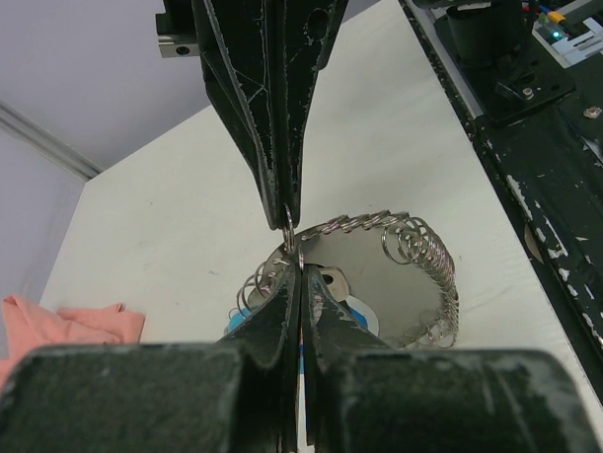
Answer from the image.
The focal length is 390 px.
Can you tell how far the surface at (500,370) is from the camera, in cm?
Approximately 3.2 centimetres.
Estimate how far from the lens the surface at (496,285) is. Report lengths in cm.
Approximately 27.6 centimetres.
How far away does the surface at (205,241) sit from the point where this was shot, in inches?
Approximately 19.3 inches.
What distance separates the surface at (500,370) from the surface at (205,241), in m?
Approximately 0.478 metres.
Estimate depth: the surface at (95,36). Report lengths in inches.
Approximately 25.2 inches.
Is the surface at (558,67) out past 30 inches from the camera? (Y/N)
N.
